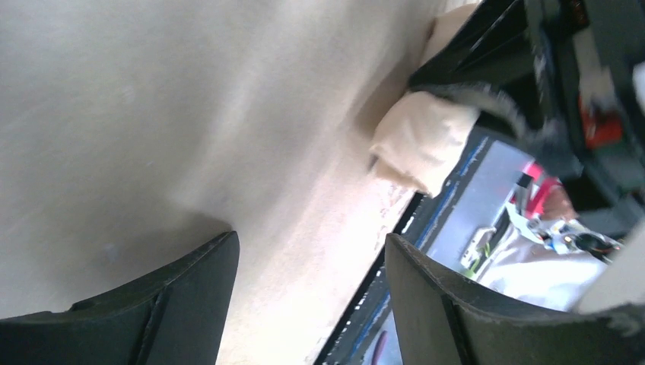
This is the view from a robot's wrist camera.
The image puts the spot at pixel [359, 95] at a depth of 174 mm.
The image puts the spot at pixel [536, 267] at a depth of 1026 mm.
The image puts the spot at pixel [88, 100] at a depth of 87 mm.
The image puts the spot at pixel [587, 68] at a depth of 94 mm.
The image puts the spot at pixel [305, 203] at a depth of 183 mm.
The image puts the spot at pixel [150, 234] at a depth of 119 mm.
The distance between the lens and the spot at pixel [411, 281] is 101 mm.
